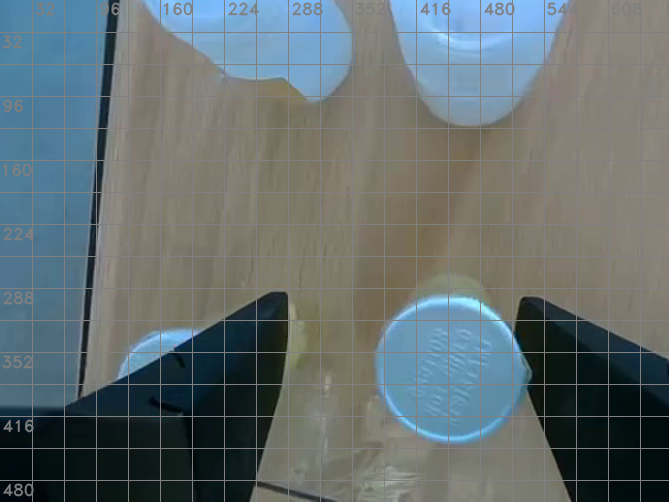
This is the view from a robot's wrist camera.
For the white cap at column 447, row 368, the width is 1.1 inches.
